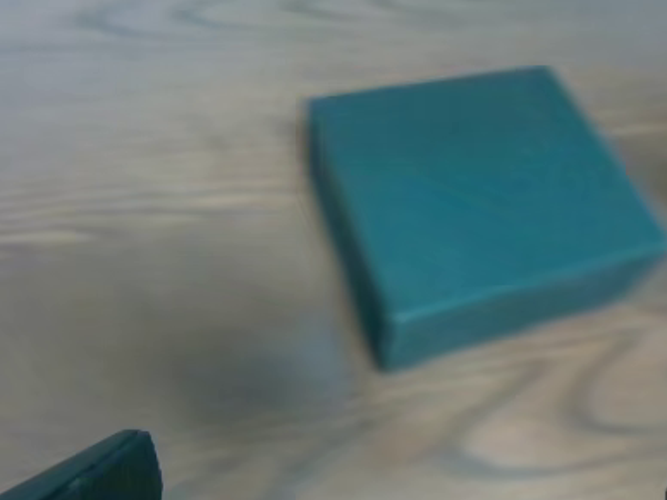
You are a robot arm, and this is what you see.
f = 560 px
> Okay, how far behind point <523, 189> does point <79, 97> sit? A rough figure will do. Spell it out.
Fifteen centimetres
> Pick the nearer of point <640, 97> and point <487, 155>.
Point <487, 155>
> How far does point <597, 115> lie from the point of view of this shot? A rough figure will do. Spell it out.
Fifty-three centimetres
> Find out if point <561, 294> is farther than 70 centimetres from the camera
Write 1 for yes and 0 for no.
0
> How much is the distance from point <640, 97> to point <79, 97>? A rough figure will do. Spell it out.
Fifty-three centimetres
